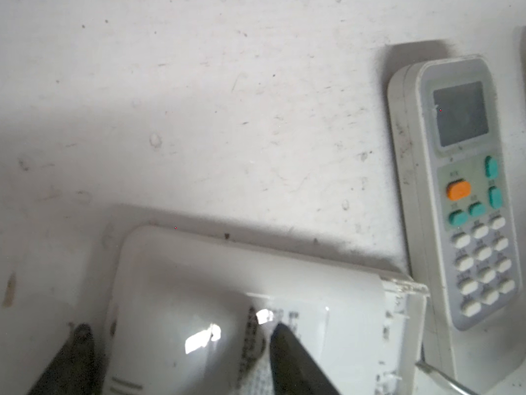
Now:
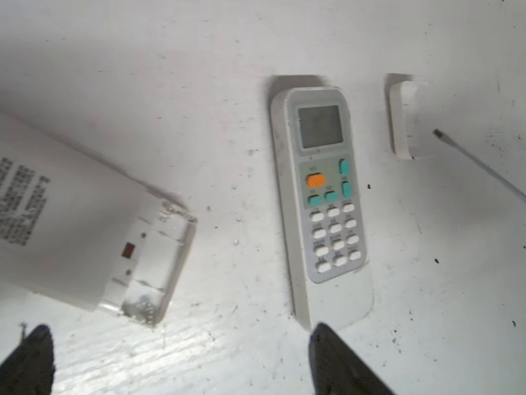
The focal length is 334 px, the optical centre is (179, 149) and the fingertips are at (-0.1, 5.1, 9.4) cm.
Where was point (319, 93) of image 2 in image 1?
[458, 65]
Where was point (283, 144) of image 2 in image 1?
[413, 142]
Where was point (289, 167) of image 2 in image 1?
[424, 174]
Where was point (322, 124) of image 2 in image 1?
[463, 110]
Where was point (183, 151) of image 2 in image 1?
[278, 166]
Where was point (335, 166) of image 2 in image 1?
[481, 167]
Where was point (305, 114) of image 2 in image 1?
[441, 98]
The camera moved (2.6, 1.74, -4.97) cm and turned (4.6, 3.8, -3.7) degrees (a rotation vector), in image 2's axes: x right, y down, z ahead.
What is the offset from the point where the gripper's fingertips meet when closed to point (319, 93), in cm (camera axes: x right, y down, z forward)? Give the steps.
Match in image 1: (458, 65)
Lens distortion: small
Without the rotation = (458, 65) rotated by (-4.6, -3.8, 3.7) degrees = (422, 113)
Disparity in x = 422 - 319 = 103 px
Pixels from centre = 422 - 179 = 243 px
Depth = (focal length * move right - pixels from centre * move ahead) / disparity = (334 * 2.6 - 243 * (-4.97)) / 103 = (868.4 - (-1207.71)) / 103 = 2076.11 / 103 = 20.2 cm
Right of the camera ≈ 8.5 cm
Down from the camera ≈ -3.2 cm
From the fingertips = (right, down, depth) - fingertips = (8.5, -3.2, 20.2) - (-0.1, 5.1, 9.4) = (8.6, -8.3, 10.8) cm
Between the fingers? no
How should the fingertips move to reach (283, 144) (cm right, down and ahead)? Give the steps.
Match in image 1: (413, 142)
Lens distortion: small
Without the rotation = (413, 142) rotated by (-4.6, -3.8, 3.7) degrees = (381, 182)
Disparity in x = 381 - 283 = 98 px
Pixels from centre = 381 - 179 = 202 px
Depth = (focal length * move right - pixels from centre * move ahead) / disparity = (334 * 2.6 - 202 * (-4.97)) / 98 = (868.4 - (-1003.94)) / 98 = 1872.34 / 98 = 19.1 cm
Right of the camera = (x - centre x) * depth / focal length = (283 - 179) * 19.1 / 334 = 5.9 cm
Down from the camera = (y - centre y) * depth / focal length = (144 - 149) * 19.1 / 334 = -0.3 cm
From the fingertips = (right, down, depth) - fingertips = (5.9, -0.3, 19.1) - (-0.1, 5.1, 9.4) = (6.0, -5.4, 9.7) cm
Between the fingers? no
